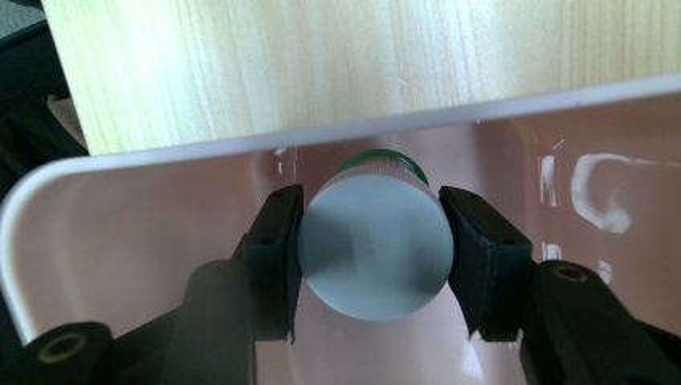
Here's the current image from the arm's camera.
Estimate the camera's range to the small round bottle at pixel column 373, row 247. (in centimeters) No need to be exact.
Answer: 8cm
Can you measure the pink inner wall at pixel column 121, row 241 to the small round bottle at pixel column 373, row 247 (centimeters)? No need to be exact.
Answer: 8cm
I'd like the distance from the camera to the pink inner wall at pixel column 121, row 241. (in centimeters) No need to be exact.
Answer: 10cm
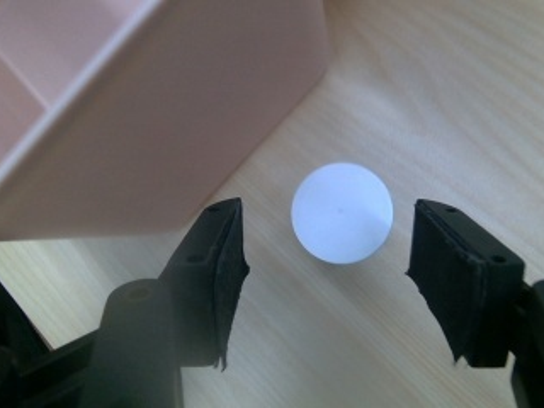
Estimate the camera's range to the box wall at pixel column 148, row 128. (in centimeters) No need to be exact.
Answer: 12cm
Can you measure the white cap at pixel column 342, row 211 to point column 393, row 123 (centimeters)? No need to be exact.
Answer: 8cm
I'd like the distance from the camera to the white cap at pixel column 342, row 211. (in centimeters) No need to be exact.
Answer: 14cm
